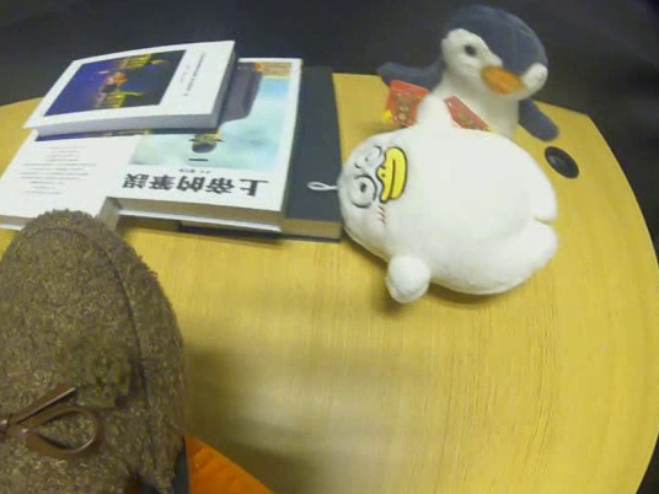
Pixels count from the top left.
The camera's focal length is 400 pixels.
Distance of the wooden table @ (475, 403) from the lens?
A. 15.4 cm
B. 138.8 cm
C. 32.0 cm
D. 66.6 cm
C
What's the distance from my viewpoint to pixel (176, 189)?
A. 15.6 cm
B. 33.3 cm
B
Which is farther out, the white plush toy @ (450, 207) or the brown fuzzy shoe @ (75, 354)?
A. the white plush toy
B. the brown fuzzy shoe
A
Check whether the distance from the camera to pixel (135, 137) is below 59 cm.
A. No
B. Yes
B
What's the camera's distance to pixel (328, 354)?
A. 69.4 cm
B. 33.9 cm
B
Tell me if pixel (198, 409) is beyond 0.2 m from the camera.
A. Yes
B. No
A
